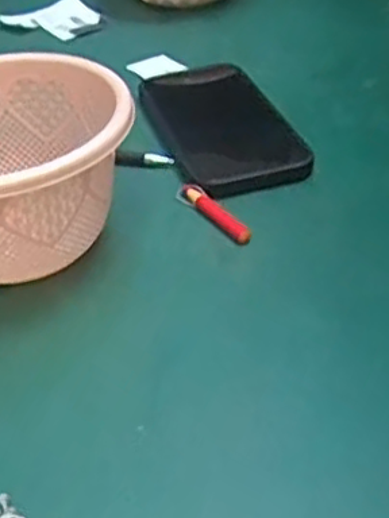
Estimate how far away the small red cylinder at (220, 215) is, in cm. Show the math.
Edges: (182, 186), (249, 241)
Real size: about 5.2 cm
Apparent size = sqrt((249 - 182)^2 + (241 - 186)^2) = 87 px
Focal length: about 800 px
Depth = focal length * real size / apparent size = 800 * 5.2 / 87 = 47.8 cm
